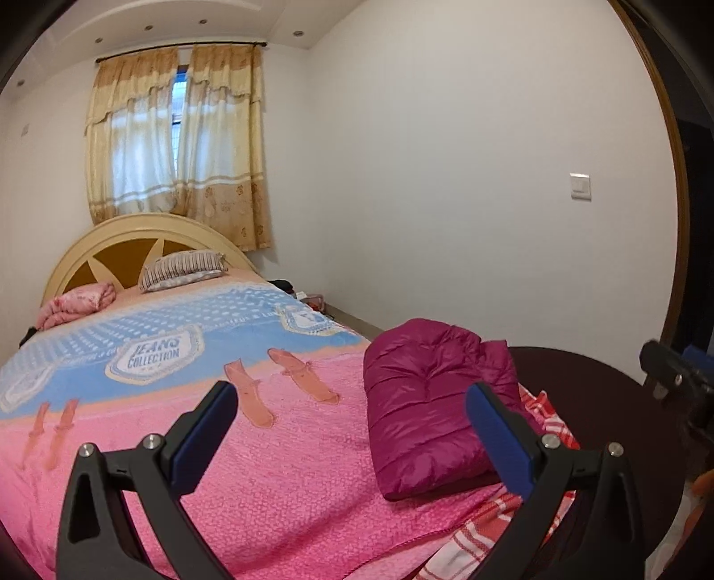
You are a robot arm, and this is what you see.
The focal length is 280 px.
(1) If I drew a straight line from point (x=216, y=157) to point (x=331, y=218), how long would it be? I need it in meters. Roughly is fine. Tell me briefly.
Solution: 1.1 meters
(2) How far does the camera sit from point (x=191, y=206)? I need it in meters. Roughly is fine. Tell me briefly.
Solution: Somewhere near 1.7 meters.
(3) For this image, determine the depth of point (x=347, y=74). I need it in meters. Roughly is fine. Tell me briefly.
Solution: Around 1.5 meters.
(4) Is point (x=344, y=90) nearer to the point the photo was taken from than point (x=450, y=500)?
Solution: No
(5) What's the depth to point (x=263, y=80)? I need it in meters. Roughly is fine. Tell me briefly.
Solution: Estimated at 1.7 meters.
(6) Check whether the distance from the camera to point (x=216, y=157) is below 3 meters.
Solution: Yes
